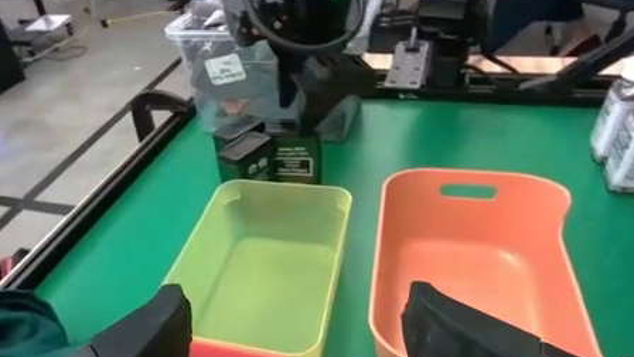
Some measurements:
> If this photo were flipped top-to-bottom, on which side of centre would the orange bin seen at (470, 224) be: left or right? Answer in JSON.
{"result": "right"}
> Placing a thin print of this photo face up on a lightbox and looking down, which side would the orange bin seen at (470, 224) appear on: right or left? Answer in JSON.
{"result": "right"}
